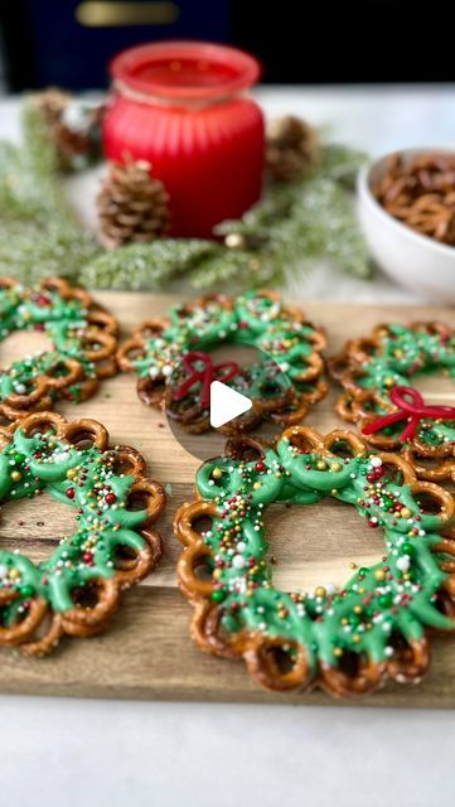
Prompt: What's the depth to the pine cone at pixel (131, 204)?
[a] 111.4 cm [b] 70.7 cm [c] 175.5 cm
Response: [b]

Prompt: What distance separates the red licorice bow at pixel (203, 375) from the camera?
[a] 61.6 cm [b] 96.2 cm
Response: [a]

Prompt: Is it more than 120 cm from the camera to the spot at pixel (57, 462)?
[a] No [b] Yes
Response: [a]

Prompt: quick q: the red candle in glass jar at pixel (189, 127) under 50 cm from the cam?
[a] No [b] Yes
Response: [a]

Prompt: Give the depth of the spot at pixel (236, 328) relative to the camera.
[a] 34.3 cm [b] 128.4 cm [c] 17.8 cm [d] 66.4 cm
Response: [d]

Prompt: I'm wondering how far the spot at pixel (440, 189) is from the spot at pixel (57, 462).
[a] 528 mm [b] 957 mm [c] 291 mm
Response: [c]

